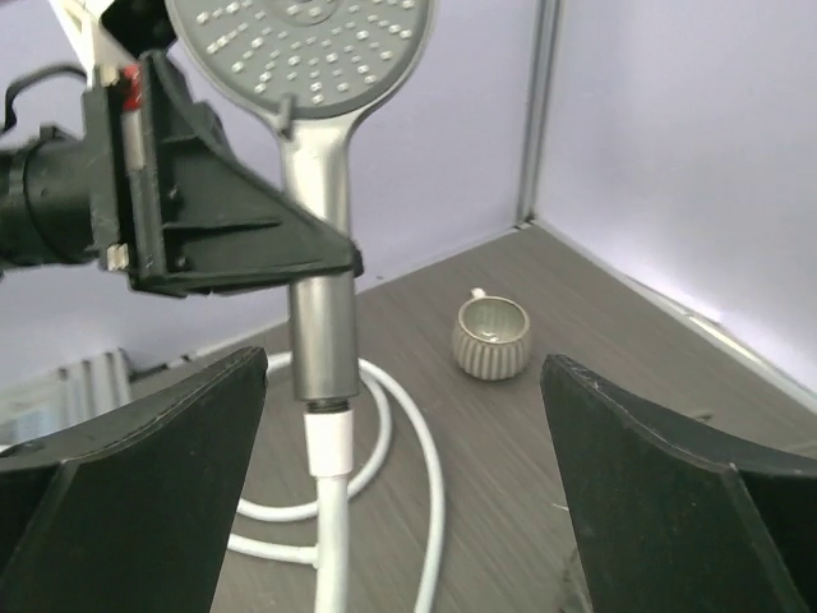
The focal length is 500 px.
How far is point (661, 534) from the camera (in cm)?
7.9
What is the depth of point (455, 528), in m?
0.496
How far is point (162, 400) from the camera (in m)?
0.102
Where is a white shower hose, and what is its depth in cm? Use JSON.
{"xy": [375, 377], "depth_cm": 62.8}
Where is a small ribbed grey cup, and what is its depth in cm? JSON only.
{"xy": [492, 341], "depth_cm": 64.3}
